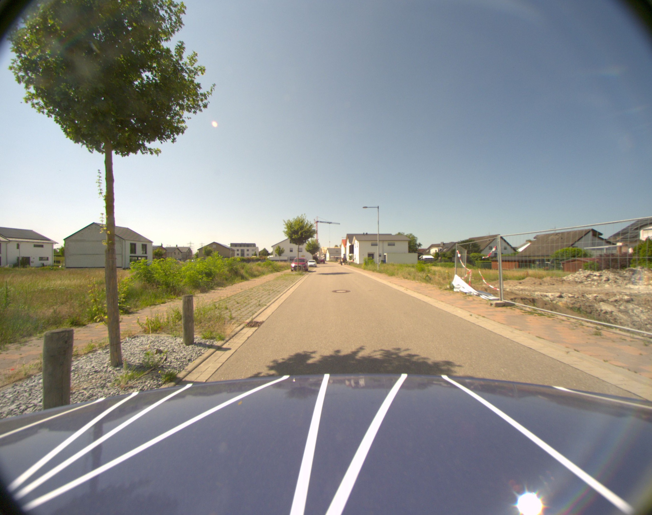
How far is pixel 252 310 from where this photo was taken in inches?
289

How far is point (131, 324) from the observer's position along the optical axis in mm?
5688

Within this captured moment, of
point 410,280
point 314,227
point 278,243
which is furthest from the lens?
point 278,243

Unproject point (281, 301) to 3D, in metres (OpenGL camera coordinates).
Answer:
(-1.83, -1.65, -9.16)

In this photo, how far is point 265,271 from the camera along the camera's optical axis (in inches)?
892

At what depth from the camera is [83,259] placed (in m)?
48.0

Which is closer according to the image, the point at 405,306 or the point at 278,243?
the point at 405,306

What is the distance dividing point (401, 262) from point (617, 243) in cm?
4007

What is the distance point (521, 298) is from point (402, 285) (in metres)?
5.12

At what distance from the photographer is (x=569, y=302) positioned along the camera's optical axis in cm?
888

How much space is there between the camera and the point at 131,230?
55.3m

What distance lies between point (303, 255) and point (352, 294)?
6139cm

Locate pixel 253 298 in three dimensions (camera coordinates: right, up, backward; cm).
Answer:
(-308, -158, -955)

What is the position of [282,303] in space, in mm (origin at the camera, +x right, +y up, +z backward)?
(-1714, -1660, -8712)

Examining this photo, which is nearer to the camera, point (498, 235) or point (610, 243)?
point (610, 243)

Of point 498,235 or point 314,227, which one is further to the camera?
point 498,235

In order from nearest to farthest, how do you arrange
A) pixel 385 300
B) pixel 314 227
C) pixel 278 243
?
pixel 385 300, pixel 314 227, pixel 278 243

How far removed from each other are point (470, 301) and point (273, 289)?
8966 millimetres

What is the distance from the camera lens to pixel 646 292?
10347mm

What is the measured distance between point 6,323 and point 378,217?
2188cm

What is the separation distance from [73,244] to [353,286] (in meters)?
65.0

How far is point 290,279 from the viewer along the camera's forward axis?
17583 millimetres

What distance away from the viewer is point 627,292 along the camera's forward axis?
10.4 meters
